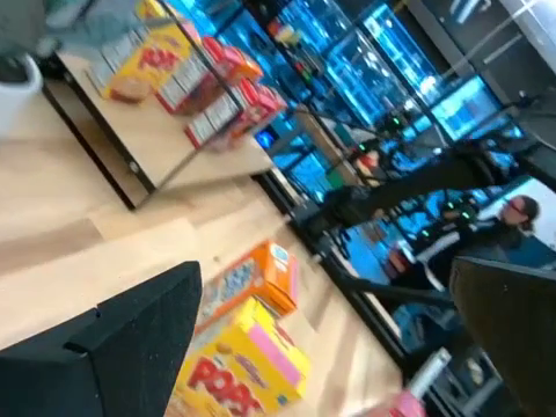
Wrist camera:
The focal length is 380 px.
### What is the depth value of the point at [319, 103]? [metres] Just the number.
3.38

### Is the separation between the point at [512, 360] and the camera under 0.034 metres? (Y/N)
N.

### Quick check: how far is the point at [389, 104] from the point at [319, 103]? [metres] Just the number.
0.63

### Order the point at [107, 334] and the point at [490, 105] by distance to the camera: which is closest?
point at [107, 334]

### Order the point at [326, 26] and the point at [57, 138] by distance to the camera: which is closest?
point at [57, 138]

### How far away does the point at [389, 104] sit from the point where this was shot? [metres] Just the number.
3.31

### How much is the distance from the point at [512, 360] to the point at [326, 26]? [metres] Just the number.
3.51

